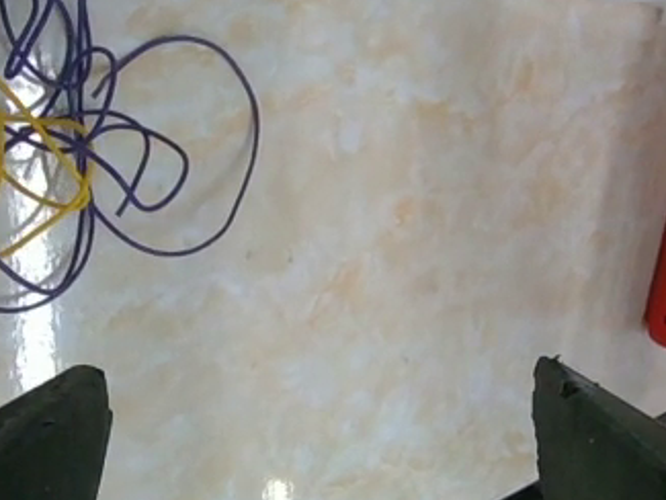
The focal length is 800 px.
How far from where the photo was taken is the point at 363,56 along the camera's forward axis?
358 millimetres

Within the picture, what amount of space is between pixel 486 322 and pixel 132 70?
0.273 m

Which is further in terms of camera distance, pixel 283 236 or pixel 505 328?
pixel 505 328

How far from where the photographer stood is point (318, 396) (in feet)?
1.271

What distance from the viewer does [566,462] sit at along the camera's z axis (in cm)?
12.5

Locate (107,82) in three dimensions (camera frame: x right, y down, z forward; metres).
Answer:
(-0.078, -0.058, 0.276)

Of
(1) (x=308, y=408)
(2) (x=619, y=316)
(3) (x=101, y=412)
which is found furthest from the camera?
(2) (x=619, y=316)

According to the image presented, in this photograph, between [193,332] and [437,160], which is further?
[437,160]

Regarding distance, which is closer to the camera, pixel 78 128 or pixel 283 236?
pixel 78 128

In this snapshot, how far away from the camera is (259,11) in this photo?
1.032 ft

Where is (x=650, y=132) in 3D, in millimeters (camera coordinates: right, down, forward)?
(221, -82, 564)

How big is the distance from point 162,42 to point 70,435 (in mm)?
194

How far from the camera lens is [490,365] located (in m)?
0.490

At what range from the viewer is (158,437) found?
326mm

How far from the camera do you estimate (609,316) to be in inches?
23.14

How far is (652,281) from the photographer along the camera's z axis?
2.038 feet

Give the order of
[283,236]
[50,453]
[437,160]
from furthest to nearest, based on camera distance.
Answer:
1. [437,160]
2. [283,236]
3. [50,453]

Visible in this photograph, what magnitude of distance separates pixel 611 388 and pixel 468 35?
1.108ft

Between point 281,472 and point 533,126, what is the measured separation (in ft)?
0.788

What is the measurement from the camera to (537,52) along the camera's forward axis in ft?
1.475

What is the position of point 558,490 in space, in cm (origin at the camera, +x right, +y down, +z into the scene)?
(3.7, 3.9, 13.0)

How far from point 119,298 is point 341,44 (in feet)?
0.472

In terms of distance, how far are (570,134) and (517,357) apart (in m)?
0.142
